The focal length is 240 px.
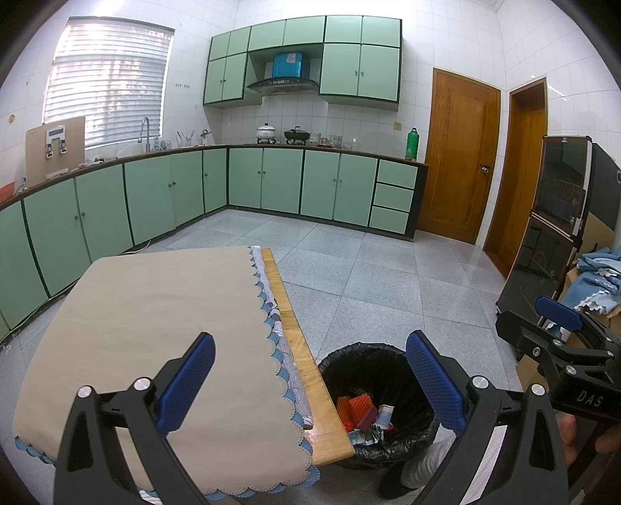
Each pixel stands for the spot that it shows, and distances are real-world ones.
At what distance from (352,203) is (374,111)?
1149mm

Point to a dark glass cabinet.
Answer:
(543, 233)

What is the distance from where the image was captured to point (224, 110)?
264.6cm

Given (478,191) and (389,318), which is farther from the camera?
(478,191)

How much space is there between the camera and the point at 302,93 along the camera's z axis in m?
2.302

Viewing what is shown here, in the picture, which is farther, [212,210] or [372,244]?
[212,210]

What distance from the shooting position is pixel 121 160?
3.920ft

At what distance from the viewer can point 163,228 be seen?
180.7 centimetres

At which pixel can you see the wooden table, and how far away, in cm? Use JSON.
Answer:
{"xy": [299, 342], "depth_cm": 37.6}

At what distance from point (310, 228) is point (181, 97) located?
2.186 metres

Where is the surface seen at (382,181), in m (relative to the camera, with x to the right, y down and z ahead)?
(0.659, -0.769, 2.030)

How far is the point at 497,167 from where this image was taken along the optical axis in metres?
1.925

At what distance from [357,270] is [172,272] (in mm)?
1297

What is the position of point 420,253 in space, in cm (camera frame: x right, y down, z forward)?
(98.1, -9.7, 196.4)

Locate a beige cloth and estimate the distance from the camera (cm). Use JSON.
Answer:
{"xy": [155, 330], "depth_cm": 33.3}

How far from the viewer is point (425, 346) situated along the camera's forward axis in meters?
0.095

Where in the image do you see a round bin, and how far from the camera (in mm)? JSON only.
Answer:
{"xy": [365, 350], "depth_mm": 613}

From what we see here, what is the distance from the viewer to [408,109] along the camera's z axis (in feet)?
6.721

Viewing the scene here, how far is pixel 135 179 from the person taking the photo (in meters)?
1.378

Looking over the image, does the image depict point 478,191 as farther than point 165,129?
Yes

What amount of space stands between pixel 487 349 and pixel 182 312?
135.9 centimetres
